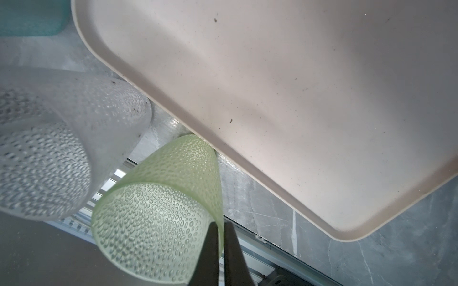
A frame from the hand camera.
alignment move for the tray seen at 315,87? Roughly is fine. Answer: 90 mm to the right and 59 mm up.
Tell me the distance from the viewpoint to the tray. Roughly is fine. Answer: It's about 153 mm away.
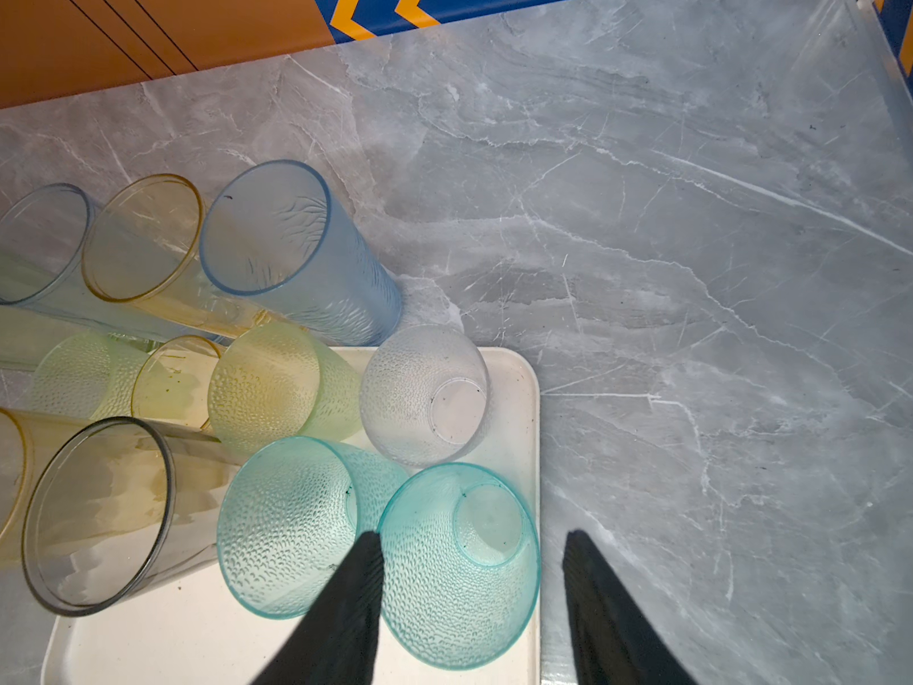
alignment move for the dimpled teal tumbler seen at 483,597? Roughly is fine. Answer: 3 mm to the right and 94 mm down.
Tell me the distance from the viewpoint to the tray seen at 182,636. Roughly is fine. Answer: It's about 297 mm away.
